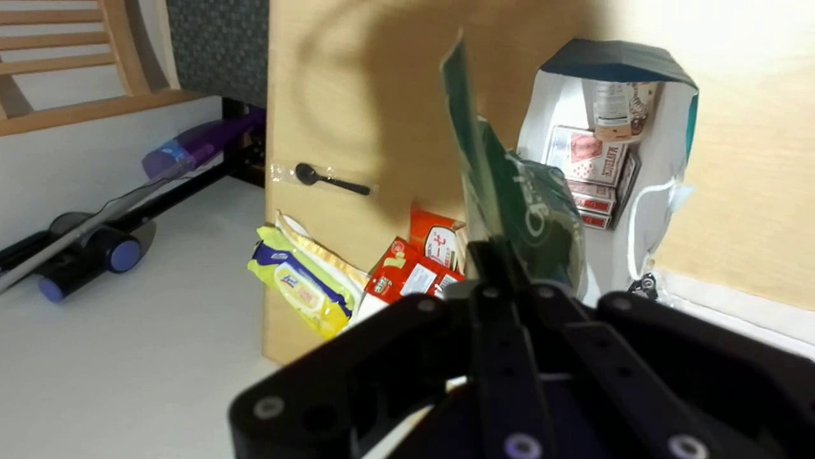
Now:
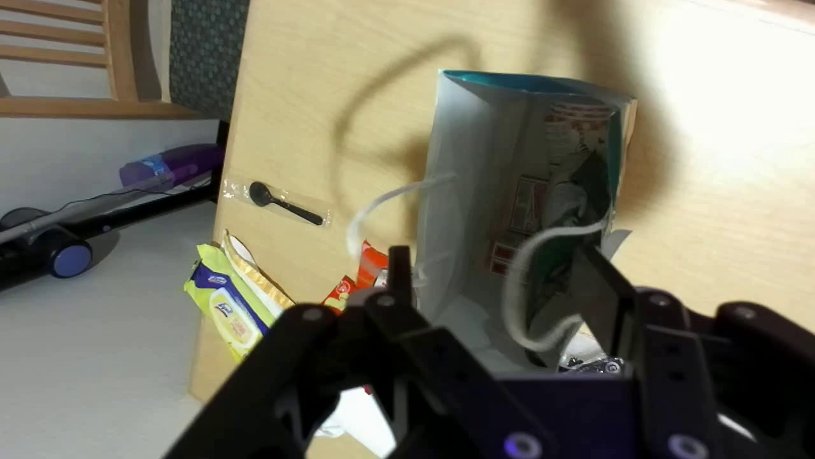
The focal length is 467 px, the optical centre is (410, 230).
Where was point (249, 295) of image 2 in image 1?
[311, 266]
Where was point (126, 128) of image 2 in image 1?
[140, 120]
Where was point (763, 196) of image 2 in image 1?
[773, 121]
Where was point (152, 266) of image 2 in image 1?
[195, 248]
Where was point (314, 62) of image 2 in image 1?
[342, 46]
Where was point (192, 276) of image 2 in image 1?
[254, 256]
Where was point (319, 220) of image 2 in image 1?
[367, 191]
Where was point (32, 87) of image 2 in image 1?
[51, 97]
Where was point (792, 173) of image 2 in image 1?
[798, 97]
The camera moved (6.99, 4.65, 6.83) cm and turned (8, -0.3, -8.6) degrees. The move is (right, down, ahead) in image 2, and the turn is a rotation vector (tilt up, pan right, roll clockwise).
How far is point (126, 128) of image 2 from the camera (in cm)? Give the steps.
In image 1: (140, 120)
Lens distortion: small
With the camera's turn undone = (140, 120) rotated by (-8, 0.3, 8.6) degrees = (165, 150)
Disparity in x = 165 - 126 = 39 px
Pixels from centre = 165 - 410 = -245 px
Depth = (focal length * move right - pixels from centre * move ahead) / disparity = (467 * 6.99 - (-245) * 6.83) / 39 = (3264.33 - (-1673.35)) / 39 = 4937.68 / 39 = 126.6 cm
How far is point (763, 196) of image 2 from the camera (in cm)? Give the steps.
In image 1: (773, 121)
Lens distortion: small
With the camera's turn undone = (773, 121) rotated by (-8, 0.3, 8.6) degrees = (779, 242)
Disparity in y = 242 - 196 = 46 px
Pixels from centre = 242 - 230 = 12 px
Depth = (focal length * move down - pixels from centre * move ahead) / disparity = (467 * 4.65 - 12 * 6.83) / 46 = (2171.55 - 81.96) / 46 = 2089.59 / 46 = 45.4 cm
